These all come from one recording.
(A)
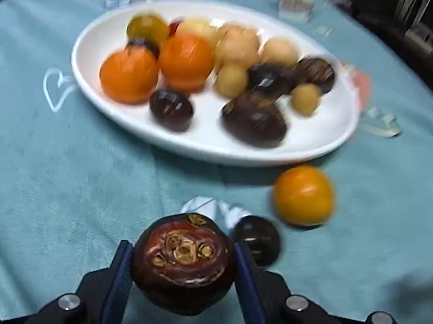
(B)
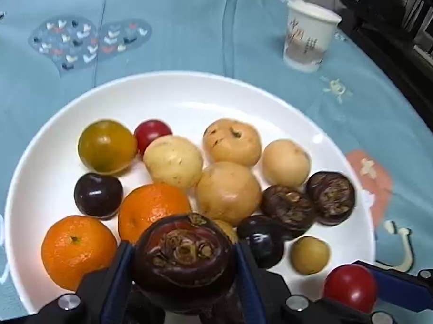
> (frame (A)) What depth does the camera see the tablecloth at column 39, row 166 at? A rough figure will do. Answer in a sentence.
The tablecloth at column 39, row 166 is at a depth of 7 in.
